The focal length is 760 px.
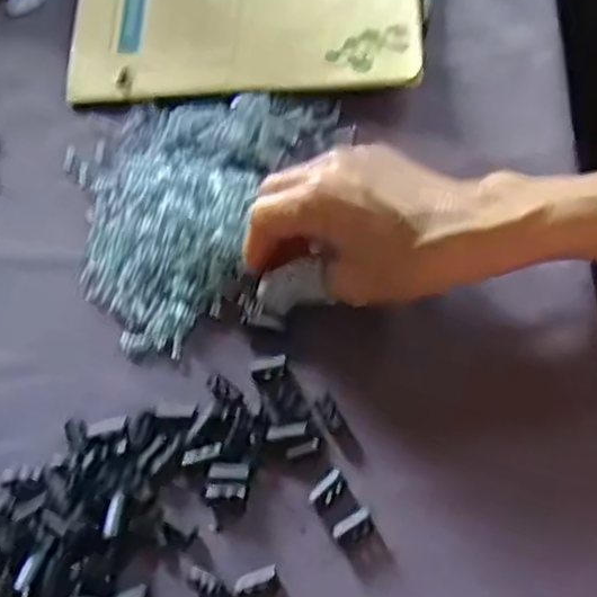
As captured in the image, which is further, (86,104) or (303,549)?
(86,104)

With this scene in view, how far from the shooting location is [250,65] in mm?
453

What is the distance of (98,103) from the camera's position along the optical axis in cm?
46.1

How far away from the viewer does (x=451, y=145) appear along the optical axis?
42.3 centimetres

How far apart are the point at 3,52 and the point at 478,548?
1.320 feet

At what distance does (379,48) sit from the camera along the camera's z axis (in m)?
0.438

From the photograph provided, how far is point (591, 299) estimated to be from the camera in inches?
14.75

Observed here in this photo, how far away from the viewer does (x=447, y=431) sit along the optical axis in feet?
1.150

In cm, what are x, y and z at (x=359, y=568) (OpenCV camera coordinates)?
(2.7, 11.8, 32.7)

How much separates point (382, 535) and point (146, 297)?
16.5cm

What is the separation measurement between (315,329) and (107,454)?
0.374 ft

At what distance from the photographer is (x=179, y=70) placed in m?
0.456

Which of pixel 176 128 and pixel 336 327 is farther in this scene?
pixel 176 128

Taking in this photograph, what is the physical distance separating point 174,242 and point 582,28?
46.0 cm

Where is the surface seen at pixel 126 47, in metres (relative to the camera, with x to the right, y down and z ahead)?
(-0.102, -0.150, 0.468)

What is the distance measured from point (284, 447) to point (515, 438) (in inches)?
4.24

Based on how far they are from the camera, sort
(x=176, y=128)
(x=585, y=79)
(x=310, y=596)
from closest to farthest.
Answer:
(x=310, y=596), (x=176, y=128), (x=585, y=79)

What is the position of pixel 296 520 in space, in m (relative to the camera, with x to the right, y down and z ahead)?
(0.000, 0.100, 0.341)

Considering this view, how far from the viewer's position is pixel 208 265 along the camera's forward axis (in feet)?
1.273

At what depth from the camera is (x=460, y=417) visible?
0.353 m

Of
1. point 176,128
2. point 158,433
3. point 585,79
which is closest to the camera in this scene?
point 158,433

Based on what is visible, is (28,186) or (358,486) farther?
(28,186)

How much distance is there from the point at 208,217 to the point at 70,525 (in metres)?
0.160
